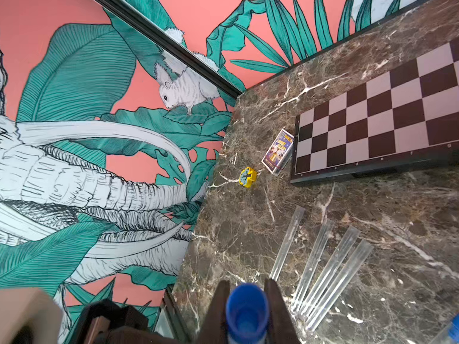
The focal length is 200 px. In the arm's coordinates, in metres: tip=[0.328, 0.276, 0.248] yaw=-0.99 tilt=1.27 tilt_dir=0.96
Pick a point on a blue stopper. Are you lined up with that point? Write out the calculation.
Blue stopper: pixel (246, 304)
Spot straight below the gripper: (412, 309)
Error right in the image ≈ 0.013 m (as if seen from straight overhead; perspective puts the point's pixel left of the landing spot)
Error up in the image ≈ -0.008 m (as if seen from straight overhead; perspective puts the point's pixel above the landing spot)
Image right, in the arm's axes = (cos(yaw), sin(yaw)) = (cos(-0.99), sin(-0.99)) = (0.549, -0.836)
Image up, in the arm's axes = (-sin(yaw), cos(yaw)) = (0.836, 0.549)
Move = error right × image right + error up × image up = 0.013 × (0.549, -0.836) + (-0.008) × (0.836, 0.549) = (0.000, -0.015) m
Target = tip + move = (0.328, 0.276) + (0.000, -0.015) = (0.328, 0.261) m
Distance to move = √(0.000² + (-0.015)²) = 0.015 m
Lined up (within 0.02 m)? 0.015 < 0.02, so yes
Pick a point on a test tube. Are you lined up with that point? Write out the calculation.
Test tube: pixel (358, 257)
Spot straight below the gripper: (412, 309)
Error right in the image ≈ -0.038 m
Error up in the image ≈ 0.056 m
Image right, in the arm's axes = (cos(yaw), sin(yaw)) = (cos(-0.99), sin(-0.99)) = (0.549, -0.836)
Image up, in the arm's axes = (-sin(yaw), cos(yaw)) = (0.836, 0.549)
Move = error right × image right + error up × image up = -0.038 × (0.549, -0.836) + 0.056 × (0.836, 0.549) = (0.026, 0.063) m
Target = tip + move = (0.328, 0.276) + (0.026, 0.063) = (0.354, 0.339) m
Distance to move = √(0.026² + 0.063²) = 0.068 m
Lined up (within 0.02 m)? 0.068 ≥ 0.02, so no
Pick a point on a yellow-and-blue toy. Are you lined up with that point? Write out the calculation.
Yellow-and-blue toy: pixel (248, 174)
Spot straight below the gripper: (412, 309)
Error right in the image ≈ -0.242 m
Error up in the image ≈ 0.284 m
Image right, in the arm's axes = (cos(yaw), sin(yaw)) = (cos(-0.99), sin(-0.99)) = (0.549, -0.836)
Image up, in the arm's axes = (-sin(yaw), cos(yaw)) = (0.836, 0.549)
Move = error right × image right + error up × image up = -0.242 × (0.549, -0.836) + 0.284 × (0.836, 0.549) = (0.105, 0.358) m
Target = tip + move = (0.328, 0.276) + (0.105, 0.358) = (0.433, 0.634) m
Distance to move = √(0.105² + 0.358²) = 0.373 m
Lined up (within 0.02 m)? 0.373 ≥ 0.02, so no
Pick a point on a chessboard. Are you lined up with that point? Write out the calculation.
Chessboard: pixel (445, 110)
Spot straight below the gripper: (412, 309)
Error right in the image ≈ 0.115 m
Error up in the image ≈ 0.173 m
Image right, in the arm's axes = (cos(yaw), sin(yaw)) = (cos(-0.99), sin(-0.99)) = (0.549, -0.836)
Image up, in the arm's axes = (-sin(yaw), cos(yaw)) = (0.836, 0.549)
Move = error right × image right + error up × image up = 0.115 × (0.549, -0.836) + 0.173 × (0.836, 0.549) = (0.208, -0.001) m
Target = tip + move = (0.328, 0.276) + (0.208, -0.001) = (0.536, 0.275) m
Distance to move = √(0.208² + (-0.001)²) = 0.208 m
Lined up (within 0.02 m)? 0.208 ≥ 0.02, so no
